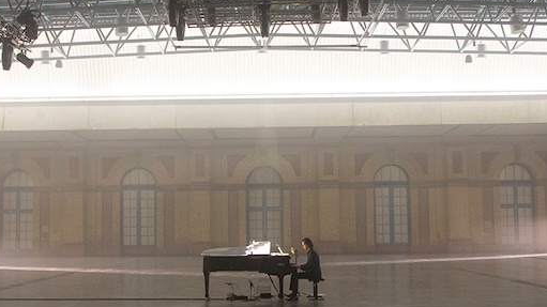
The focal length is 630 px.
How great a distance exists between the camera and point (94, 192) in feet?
102

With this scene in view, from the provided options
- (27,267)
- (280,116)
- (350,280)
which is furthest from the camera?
(280,116)

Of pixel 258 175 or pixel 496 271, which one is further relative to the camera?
pixel 258 175

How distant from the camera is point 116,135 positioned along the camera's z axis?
28470 mm

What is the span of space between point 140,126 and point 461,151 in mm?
15388

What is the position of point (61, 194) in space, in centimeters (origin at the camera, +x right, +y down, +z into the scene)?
(-1045, 201, 3099)

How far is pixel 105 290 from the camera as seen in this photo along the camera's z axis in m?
13.2

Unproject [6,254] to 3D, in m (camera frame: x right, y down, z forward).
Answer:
(-13.28, 5.01, 31.13)

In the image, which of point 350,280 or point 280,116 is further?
point 280,116

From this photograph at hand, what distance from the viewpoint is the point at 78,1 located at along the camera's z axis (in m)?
20.4

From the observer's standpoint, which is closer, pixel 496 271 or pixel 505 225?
pixel 496 271

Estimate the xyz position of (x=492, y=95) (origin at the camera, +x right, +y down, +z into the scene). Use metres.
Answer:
(9.21, -2.41, 26.95)

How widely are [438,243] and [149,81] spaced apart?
1571 cm

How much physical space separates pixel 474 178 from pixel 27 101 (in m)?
21.0

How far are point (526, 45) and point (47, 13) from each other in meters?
20.2

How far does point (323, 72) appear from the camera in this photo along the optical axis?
1135 inches

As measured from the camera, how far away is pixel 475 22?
76.8ft

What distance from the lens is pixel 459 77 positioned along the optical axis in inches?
1138

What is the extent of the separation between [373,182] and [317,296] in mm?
19942

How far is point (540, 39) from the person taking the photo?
77.4 ft

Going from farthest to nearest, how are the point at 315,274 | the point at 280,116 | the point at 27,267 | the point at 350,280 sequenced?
the point at 280,116 > the point at 27,267 > the point at 350,280 > the point at 315,274

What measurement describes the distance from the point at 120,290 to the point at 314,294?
4365mm

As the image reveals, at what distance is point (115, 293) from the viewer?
492 inches
